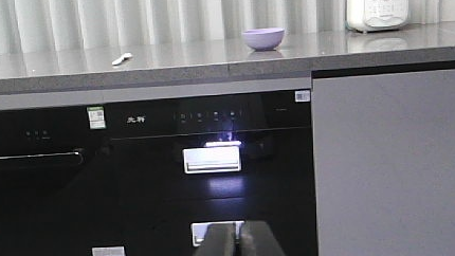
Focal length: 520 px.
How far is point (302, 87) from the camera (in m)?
1.435
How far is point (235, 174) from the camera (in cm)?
152.0
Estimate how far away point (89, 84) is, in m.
1.455
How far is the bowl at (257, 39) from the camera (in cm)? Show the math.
Actual span ≈ 11.4 cm
Endpoints: (243, 39), (281, 39)
Apparent span = 281 - 243 = 38 px
Depth = focal length × actual span / apparent span = 520 × 11.4 / 38 = 156.0 cm
